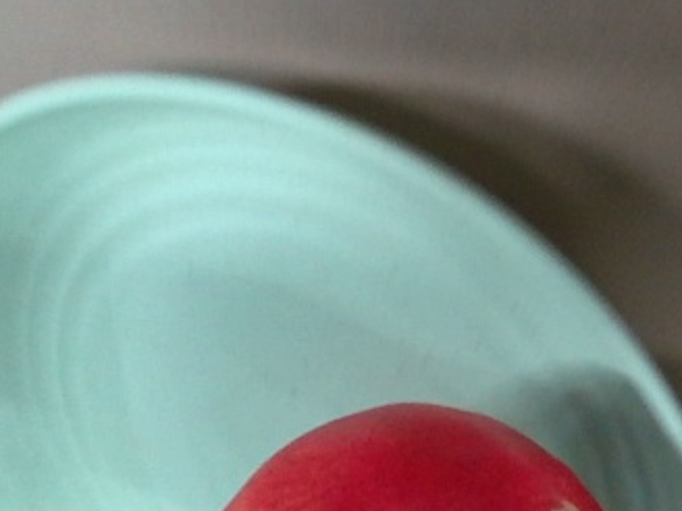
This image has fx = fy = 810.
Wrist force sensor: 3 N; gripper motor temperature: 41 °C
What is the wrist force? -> 3 N
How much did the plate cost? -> The photo can't show what the plate cost, so I can't tell.
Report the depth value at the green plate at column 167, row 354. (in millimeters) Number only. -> 218
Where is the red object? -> The red object is on the pale green plate.
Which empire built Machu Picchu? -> The Inca Empire
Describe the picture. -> A smooth, rounded red object, only partly in view, sits on a pale green plate with ridged rings, against a plain grey-brown surface.
